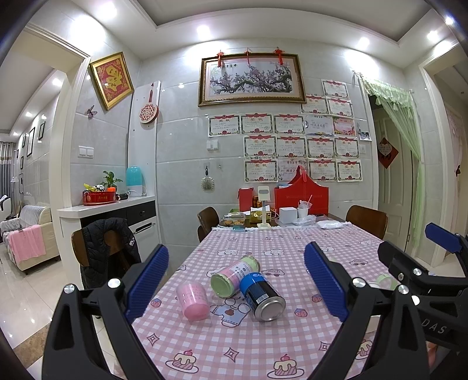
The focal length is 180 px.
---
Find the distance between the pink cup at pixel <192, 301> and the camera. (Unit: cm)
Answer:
30
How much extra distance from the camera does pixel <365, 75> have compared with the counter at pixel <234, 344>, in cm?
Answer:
101
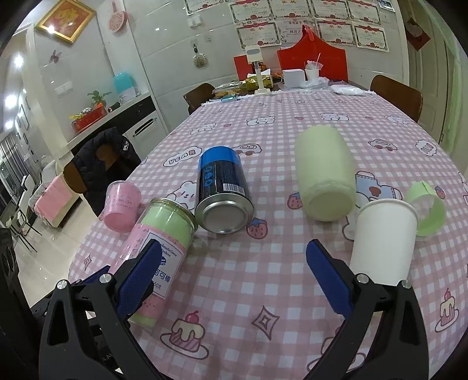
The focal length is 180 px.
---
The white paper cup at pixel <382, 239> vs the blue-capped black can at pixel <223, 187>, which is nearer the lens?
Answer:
white paper cup
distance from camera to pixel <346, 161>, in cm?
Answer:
17
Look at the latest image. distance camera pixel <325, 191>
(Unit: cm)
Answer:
16
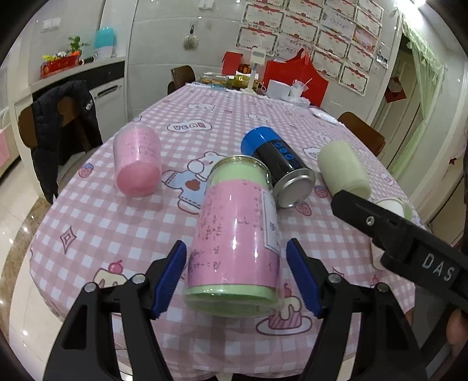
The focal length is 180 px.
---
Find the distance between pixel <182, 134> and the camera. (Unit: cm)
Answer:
32
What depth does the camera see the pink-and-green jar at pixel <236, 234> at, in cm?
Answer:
11
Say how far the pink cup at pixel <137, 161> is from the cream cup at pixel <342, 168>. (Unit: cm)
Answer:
27
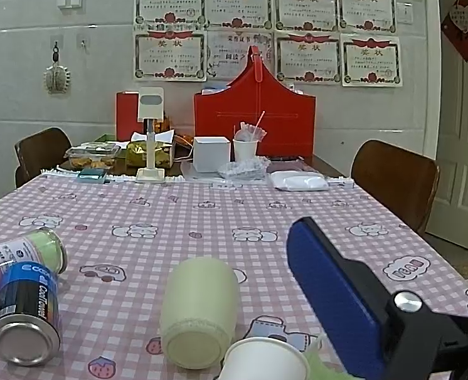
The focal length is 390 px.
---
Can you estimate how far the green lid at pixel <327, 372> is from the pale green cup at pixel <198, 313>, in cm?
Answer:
15
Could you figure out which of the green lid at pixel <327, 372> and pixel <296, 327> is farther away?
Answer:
pixel <296, 327>
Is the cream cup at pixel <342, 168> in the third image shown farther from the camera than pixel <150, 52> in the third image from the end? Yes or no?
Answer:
no
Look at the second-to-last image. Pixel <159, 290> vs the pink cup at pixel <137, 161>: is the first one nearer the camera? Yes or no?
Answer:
yes
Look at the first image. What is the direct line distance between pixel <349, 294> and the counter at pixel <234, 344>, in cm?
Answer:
28
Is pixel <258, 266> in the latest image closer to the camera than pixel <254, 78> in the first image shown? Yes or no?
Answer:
yes
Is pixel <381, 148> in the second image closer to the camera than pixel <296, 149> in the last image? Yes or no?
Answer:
yes
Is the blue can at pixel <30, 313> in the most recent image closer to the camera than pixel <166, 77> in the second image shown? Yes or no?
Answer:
yes
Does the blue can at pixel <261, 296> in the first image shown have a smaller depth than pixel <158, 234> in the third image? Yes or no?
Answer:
no
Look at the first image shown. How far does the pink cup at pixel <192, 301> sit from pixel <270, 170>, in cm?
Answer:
130
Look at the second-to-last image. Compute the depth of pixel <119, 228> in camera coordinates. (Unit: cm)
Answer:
16
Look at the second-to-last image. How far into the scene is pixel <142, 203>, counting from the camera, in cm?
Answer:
19
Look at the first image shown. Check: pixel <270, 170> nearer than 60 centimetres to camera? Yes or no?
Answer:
no
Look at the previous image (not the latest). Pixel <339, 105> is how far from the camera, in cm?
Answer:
117
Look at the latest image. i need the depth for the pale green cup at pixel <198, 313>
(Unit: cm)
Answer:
34
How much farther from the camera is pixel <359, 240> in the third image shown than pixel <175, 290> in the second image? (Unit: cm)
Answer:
4
